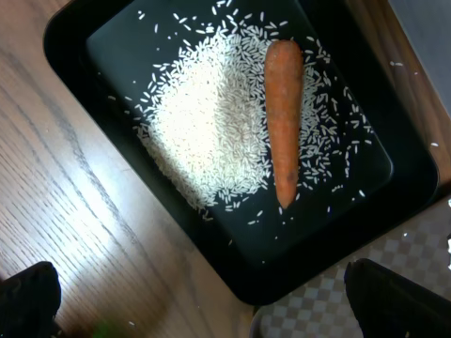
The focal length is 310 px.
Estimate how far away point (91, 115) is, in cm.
22.0
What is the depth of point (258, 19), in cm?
23.6
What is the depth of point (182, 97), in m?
0.25
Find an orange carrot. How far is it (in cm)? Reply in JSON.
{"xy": [283, 57], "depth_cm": 21.6}
